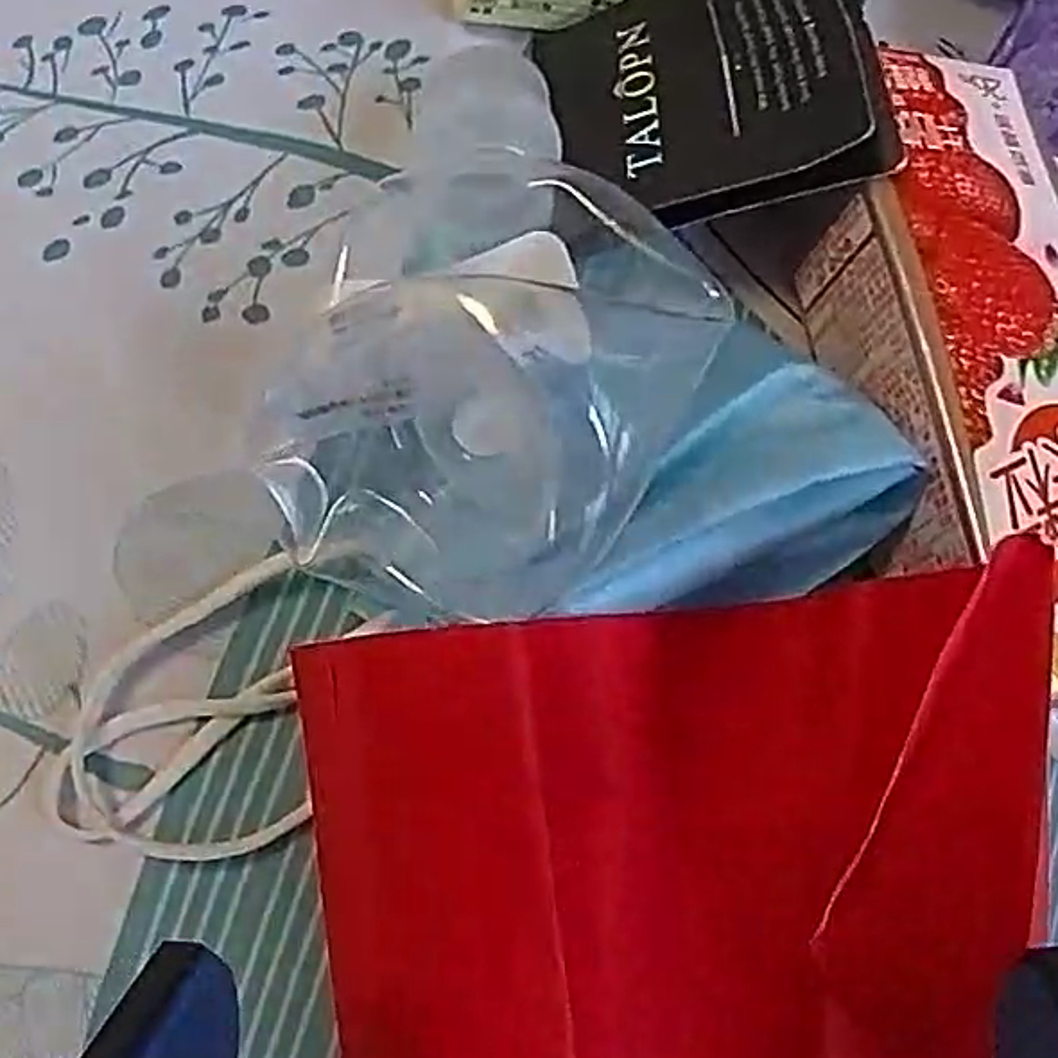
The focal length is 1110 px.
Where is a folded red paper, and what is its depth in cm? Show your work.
Pixel: (671, 865)
Opposite edges: (326, 963), (1048, 855)
Apparent size = √((1048 - 326)² + (963 - 855)²) = 730 px
Real size ≈ 10.6 cm
Depth = focal length · real size / apparent size = 1110 · 10.6 / 730 = 16.1 cm
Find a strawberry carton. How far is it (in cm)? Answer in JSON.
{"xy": [1031, 381], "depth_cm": 18.3}
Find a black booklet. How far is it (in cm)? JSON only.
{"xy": [727, 78], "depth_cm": 19.3}
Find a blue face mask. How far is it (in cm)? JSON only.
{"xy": [759, 504], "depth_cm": 16.5}
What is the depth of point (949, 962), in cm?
15.3
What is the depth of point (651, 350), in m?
0.150
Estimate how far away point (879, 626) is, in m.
0.165
